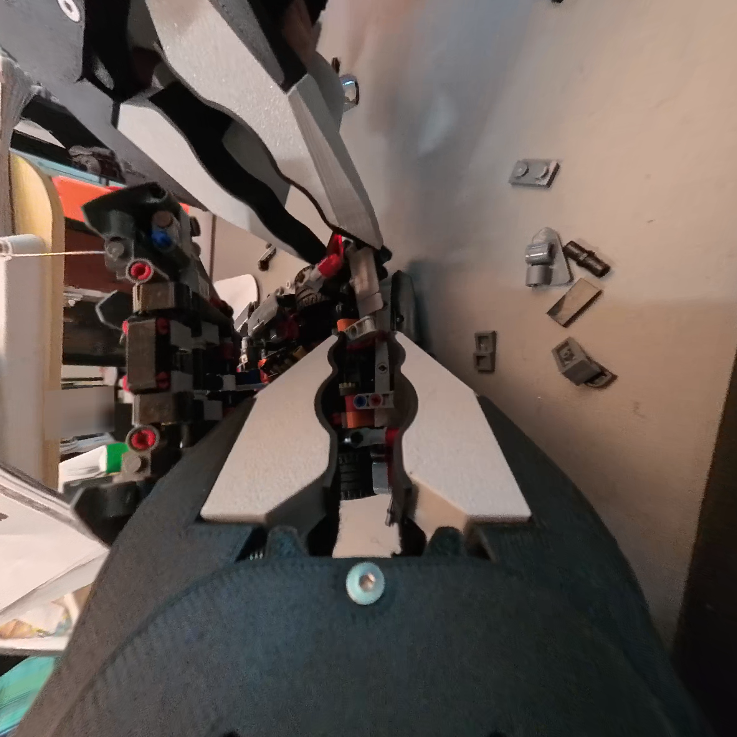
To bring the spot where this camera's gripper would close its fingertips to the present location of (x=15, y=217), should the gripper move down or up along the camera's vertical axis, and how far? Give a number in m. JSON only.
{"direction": "up", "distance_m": 0.100}

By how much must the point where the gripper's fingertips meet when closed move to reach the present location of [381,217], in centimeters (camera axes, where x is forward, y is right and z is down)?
(3.5, 0.8, -7.6)

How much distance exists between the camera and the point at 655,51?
0.10 metres

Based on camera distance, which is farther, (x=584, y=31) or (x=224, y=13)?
(x=584, y=31)

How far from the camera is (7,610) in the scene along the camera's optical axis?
0.27 meters

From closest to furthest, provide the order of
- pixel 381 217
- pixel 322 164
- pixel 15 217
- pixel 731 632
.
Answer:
pixel 731 632, pixel 322 164, pixel 381 217, pixel 15 217

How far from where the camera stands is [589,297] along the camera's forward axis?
4.16 inches

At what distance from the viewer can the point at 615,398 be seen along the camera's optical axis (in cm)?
10.3

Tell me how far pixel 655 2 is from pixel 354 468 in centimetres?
19.1

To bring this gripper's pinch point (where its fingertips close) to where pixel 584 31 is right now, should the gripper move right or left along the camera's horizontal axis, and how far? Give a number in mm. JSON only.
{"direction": "right", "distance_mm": 77}

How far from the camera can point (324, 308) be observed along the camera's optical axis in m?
0.16

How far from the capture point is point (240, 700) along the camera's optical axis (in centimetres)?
3.8

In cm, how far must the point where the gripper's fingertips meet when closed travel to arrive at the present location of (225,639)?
12.2

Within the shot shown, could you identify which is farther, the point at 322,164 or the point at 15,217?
the point at 15,217

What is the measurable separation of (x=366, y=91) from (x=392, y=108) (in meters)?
0.04

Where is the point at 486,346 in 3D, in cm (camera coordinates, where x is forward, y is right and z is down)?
(13.6, 5.2, -1.0)

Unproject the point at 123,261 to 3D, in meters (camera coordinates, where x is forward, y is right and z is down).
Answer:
(0.091, -0.072, -0.031)

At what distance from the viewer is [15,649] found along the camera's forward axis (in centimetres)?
29.9

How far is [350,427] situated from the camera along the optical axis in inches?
5.43

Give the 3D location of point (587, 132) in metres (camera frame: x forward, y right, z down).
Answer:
(0.109, 0.077, -0.083)

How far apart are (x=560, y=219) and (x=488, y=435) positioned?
3.57 inches

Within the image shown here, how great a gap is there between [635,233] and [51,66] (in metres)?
0.20

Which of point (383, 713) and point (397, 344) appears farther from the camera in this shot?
point (397, 344)

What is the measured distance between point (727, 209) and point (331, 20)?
0.29m

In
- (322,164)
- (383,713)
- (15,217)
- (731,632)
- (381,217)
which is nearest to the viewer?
(383,713)

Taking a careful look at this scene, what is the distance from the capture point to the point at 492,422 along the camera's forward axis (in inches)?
3.36

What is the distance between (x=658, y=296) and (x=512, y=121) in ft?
0.30
